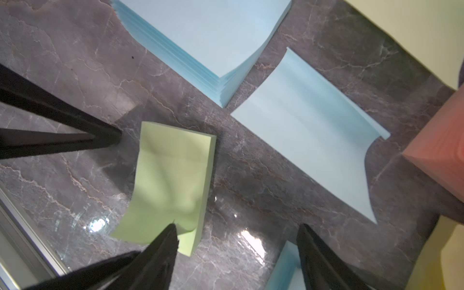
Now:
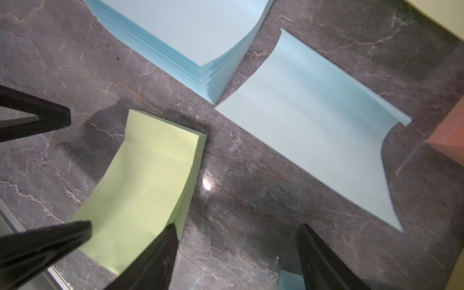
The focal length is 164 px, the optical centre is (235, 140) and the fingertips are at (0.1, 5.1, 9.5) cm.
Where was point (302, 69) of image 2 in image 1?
[303, 84]
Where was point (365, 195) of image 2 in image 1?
[350, 195]
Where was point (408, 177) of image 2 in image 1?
[385, 183]
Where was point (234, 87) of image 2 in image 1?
[241, 94]
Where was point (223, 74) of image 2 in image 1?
[234, 83]
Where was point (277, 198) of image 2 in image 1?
[274, 195]
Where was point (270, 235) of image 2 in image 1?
[266, 228]
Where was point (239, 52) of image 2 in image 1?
[249, 64]
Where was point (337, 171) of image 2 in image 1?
[327, 175]
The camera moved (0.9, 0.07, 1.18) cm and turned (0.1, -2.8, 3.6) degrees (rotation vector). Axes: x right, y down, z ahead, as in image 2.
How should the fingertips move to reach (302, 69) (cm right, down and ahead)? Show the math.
Same point in image 1: (303, 84)
Lens distortion: small, but non-square pixels can throw off triangulation
Estimated depth ~ 9.7 cm
Right of the camera ~ 3.9 cm
Down from the camera ~ -3.9 cm
Offset = (right, down, depth) - fingertips = (3.9, -3.9, 9.7) - (0.1, 5.1, 9.5) = (3.8, -9.0, 0.2) cm
Is that point where the fingertips would close? no
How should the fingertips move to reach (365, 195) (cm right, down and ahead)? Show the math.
Same point in image 1: (350, 195)
Lens distortion: small
Without the rotation = (350, 195) rotated by (-0.1, 2.8, -3.6) degrees = (366, 190)
Shift in y = 190 - 195 = -5 px, too small to triangulate
Estimated depth ~ 9.3 cm
Right of the camera ~ 7.4 cm
Down from the camera ~ 2.9 cm
Offset = (right, down, depth) - fingertips = (7.4, 2.9, 9.3) - (0.1, 5.1, 9.5) = (7.3, -2.2, -0.2) cm
Is that point where the fingertips would close? no
